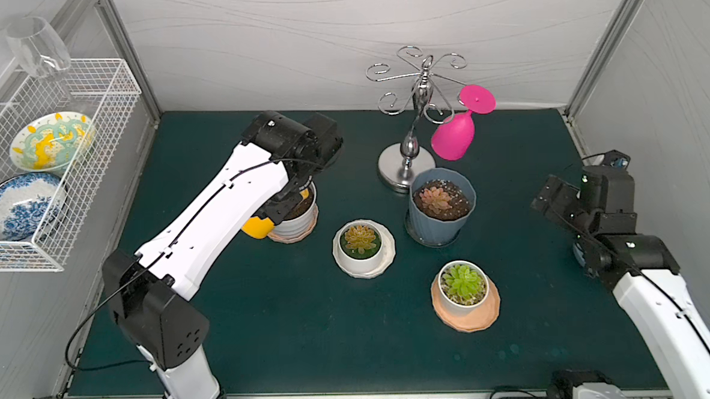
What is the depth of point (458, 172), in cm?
95.4
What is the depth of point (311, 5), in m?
1.02
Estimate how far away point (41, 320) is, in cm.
80.5
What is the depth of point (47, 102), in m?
0.78
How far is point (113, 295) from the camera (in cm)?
46.0
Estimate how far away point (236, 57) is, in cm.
112.2
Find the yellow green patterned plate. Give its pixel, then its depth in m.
(55, 141), 0.723 m
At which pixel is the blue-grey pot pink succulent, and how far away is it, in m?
(441, 200), 0.930 m
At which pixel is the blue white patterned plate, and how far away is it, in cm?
(12, 209), 63.8 cm
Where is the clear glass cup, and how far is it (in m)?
(28, 36), 0.647 m
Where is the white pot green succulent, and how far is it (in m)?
(462, 289), 0.805 m
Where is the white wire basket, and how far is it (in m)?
(9, 191), 0.632 m
